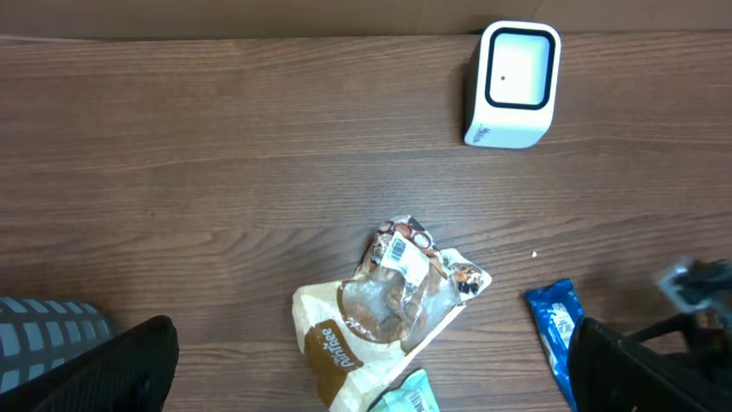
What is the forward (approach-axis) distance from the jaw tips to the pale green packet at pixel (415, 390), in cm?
19.5 centimeters.
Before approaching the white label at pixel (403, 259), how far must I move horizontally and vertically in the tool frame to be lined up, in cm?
Right 3.8 centimeters, down 15.4 centimeters.
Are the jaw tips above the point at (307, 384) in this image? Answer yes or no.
Yes.
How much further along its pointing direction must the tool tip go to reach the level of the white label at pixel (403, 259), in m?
0.265 meters.
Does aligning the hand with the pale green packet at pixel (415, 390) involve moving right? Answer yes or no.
Yes.
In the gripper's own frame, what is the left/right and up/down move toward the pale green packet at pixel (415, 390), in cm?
Right 5.0 centimeters, down 27.3 centimeters.
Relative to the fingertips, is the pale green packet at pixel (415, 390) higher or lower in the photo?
Lower.
